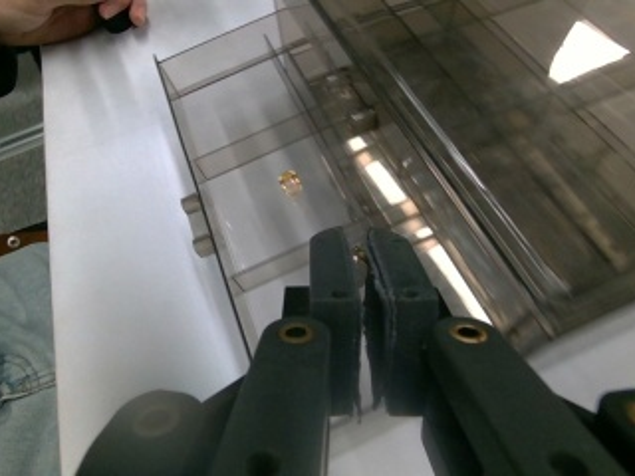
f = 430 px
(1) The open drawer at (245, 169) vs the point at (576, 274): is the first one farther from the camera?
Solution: yes
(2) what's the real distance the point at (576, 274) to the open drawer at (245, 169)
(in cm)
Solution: 20.2 centimetres
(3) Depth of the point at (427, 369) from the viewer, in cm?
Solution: 7.4 centimetres
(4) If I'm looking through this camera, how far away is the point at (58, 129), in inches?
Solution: 12.3 inches
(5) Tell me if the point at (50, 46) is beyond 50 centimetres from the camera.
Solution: no
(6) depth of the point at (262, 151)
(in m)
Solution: 0.277 metres
